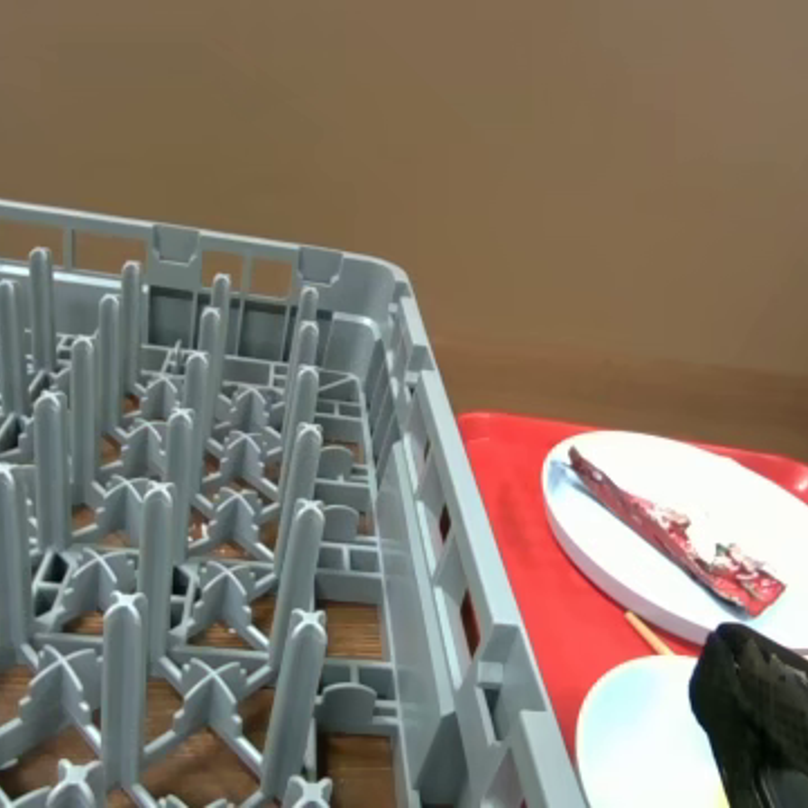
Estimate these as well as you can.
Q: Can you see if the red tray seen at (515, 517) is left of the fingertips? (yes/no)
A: no
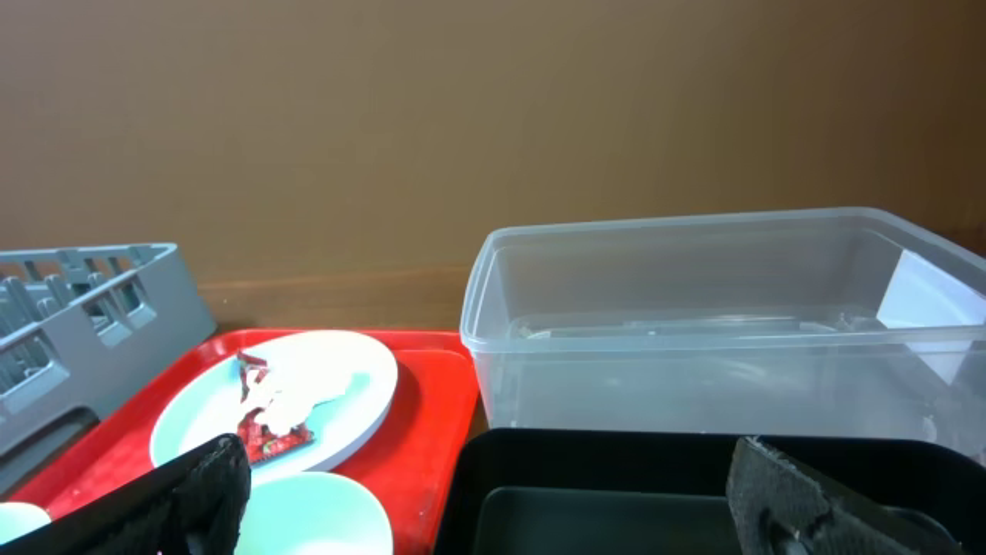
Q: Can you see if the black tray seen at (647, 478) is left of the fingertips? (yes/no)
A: no
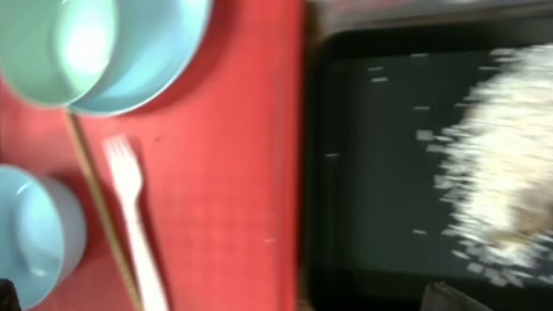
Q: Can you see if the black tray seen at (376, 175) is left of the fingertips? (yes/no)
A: no
